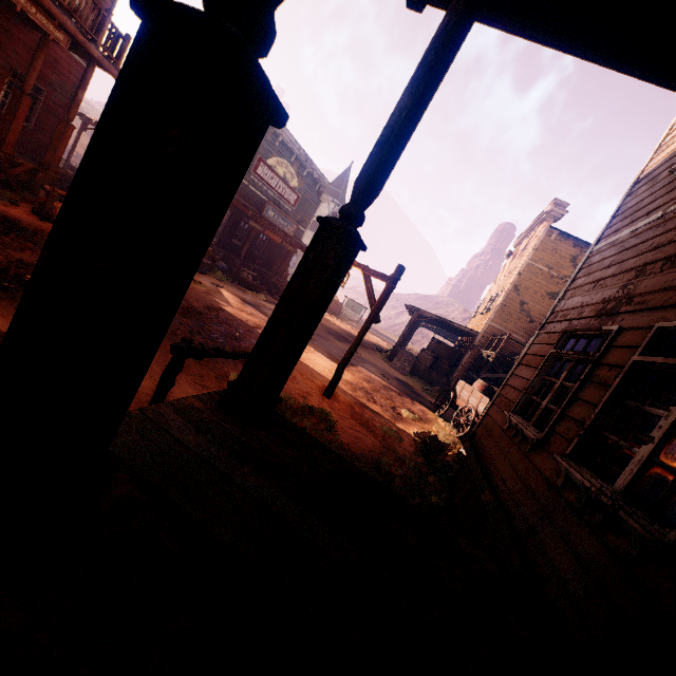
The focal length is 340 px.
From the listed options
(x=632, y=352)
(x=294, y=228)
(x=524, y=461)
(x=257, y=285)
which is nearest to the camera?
(x=632, y=352)

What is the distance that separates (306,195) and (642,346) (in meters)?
24.4

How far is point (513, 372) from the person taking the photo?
20.2 feet

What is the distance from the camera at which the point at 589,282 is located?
514cm

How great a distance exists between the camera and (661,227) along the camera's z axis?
13.1ft

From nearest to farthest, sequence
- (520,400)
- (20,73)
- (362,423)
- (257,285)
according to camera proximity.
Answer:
1. (520,400)
2. (362,423)
3. (20,73)
4. (257,285)

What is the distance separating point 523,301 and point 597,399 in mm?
18010

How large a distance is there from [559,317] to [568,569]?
421 centimetres

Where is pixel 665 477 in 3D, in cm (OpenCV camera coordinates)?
(548, 234, 564)

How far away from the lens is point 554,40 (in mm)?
2551

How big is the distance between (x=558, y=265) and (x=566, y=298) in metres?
15.8

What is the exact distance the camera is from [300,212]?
2486 cm

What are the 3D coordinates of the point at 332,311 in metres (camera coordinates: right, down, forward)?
(-0.57, -2.65, 33.22)

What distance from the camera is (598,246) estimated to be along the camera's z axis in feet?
18.7

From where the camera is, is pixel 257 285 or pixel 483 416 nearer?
pixel 483 416

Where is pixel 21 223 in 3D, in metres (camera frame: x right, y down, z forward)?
(-7.32, -2.65, 7.82)

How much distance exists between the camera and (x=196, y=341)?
669 centimetres

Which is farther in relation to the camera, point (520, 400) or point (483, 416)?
point (483, 416)

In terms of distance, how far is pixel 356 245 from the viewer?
2.55 m

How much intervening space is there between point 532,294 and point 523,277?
1.09 metres

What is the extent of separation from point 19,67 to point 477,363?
2309 cm

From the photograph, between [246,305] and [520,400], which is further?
[246,305]

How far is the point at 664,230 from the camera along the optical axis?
3869 millimetres
